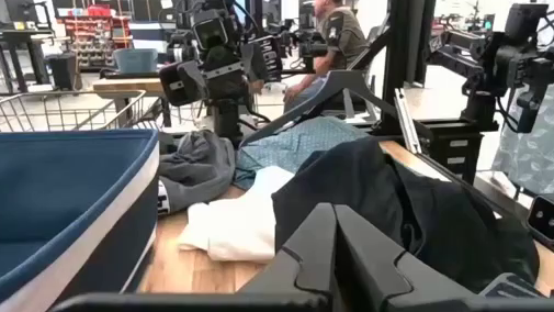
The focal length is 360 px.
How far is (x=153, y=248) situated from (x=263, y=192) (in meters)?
0.17

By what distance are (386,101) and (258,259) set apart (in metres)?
0.62

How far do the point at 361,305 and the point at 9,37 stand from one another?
4728 millimetres

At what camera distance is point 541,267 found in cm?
40.4

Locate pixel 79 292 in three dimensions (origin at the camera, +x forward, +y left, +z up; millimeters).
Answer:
(261, 141, -98)

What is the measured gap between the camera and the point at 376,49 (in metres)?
0.86

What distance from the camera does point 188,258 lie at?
0.46 meters

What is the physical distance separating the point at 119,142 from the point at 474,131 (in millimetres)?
900

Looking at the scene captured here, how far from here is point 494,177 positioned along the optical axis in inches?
126.25

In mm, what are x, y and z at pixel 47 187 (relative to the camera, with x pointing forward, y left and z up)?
(475, 294, -41)

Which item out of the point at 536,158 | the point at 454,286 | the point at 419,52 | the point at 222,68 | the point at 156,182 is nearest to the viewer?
the point at 454,286

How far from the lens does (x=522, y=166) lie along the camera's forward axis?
312.2 cm

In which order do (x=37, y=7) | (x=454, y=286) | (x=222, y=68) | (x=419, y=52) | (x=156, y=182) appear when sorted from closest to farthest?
(x=454, y=286)
(x=156, y=182)
(x=222, y=68)
(x=419, y=52)
(x=37, y=7)

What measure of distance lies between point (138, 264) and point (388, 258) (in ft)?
1.33

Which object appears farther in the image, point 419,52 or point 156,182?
point 419,52

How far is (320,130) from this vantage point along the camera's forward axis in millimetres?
768

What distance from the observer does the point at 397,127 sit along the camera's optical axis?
928 mm

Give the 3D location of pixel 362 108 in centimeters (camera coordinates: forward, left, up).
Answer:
(100.2, -24.5, 13.5)

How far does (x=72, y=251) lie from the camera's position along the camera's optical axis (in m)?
0.23

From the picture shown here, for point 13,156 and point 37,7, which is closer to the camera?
point 13,156

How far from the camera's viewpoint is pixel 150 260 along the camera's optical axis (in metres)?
0.47

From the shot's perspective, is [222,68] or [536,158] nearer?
[222,68]

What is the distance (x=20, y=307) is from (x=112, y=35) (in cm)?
414.9
